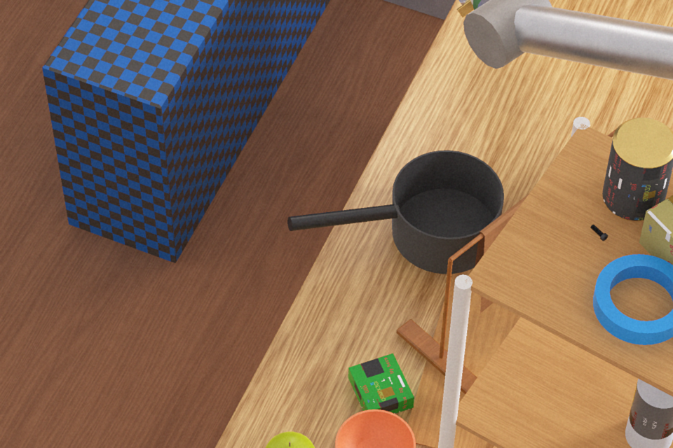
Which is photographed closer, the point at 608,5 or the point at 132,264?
the point at 608,5

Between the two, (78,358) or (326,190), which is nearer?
(78,358)

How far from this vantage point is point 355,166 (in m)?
4.014

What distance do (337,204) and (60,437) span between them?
0.741 meters

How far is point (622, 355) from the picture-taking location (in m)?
2.221

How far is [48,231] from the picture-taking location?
391.2 centimetres

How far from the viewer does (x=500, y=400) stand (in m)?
2.538

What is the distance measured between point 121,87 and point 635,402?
1386mm

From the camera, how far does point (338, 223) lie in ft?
9.725

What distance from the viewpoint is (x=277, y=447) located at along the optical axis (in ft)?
9.111

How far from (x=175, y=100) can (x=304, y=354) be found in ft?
2.509

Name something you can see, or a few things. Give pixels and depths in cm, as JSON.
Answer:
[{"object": "can", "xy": [638, 168], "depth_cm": 224.8}]

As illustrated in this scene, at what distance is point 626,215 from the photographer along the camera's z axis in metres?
2.322

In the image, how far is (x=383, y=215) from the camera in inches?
117.50

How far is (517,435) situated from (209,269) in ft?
4.741

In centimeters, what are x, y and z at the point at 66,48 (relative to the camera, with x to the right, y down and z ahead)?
(-48.4, -31.5, 355.8)

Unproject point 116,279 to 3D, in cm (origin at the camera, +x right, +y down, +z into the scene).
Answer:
(-42.8, 10.8, 384.5)

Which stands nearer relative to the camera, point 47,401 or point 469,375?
point 469,375
